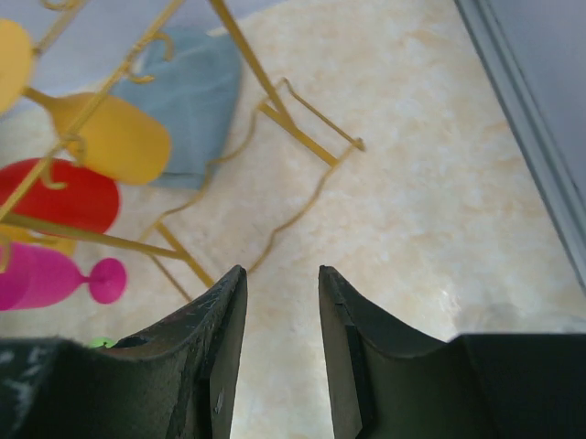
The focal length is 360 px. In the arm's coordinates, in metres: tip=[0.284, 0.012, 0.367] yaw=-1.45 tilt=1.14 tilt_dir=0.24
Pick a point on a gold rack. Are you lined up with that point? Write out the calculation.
Gold rack: at (13, 219)
Going straight down, the gripper lands at: (355, 301)
Error right in the picture ≈ -0.228 m
Error up in the picture ≈ 0.051 m
Picture right, in the arm's axes = (cos(yaw), sin(yaw)) = (cos(-1.45), sin(-1.45)) = (0.121, -0.993)
Picture up, in the arm's axes = (-sin(yaw), cos(yaw)) = (0.993, 0.121)
Move = error right × picture right + error up × picture up = -0.228 × (0.121, -0.993) + 0.051 × (0.993, 0.121) = (0.023, 0.233) m
Target = tip + move = (0.284, 0.012) + (0.023, 0.233) = (0.307, 0.245) m
Length of the move = √(0.023² + 0.233²) = 0.234 m
Lined up (within 0.02 m)? 0.234 ≥ 0.02, so no
